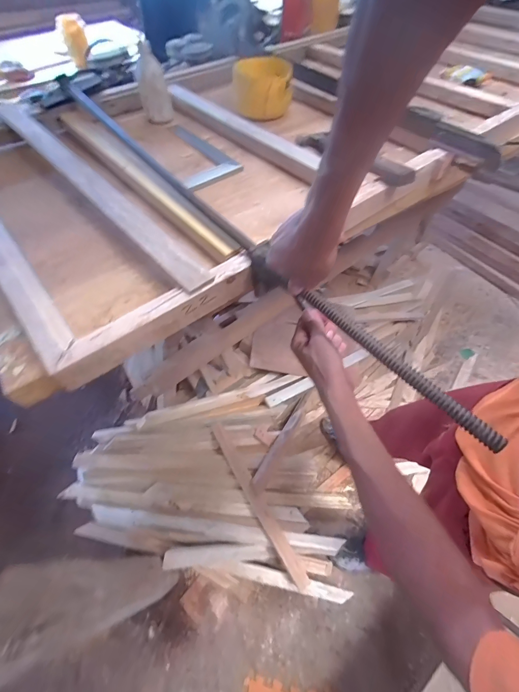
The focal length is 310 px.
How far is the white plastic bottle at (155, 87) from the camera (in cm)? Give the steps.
Endpoints: (141, 40), (162, 124)
Physical size ≈ 23.0 cm
Apparent size = √((162 − 141)² + (124 − 40)²) = 87 px
Depth = focal length × physical size / apparent size = 310 × 23.0 / 87 = 82.0 cm
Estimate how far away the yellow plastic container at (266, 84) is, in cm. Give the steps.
Endpoints: (262, 56), (262, 121)
Physical size ≈ 17.6 cm
Apparent size = 121 − 56 = 65 px
Depth = focal length × physical size / apparent size = 310 × 17.6 / 65 = 83.9 cm
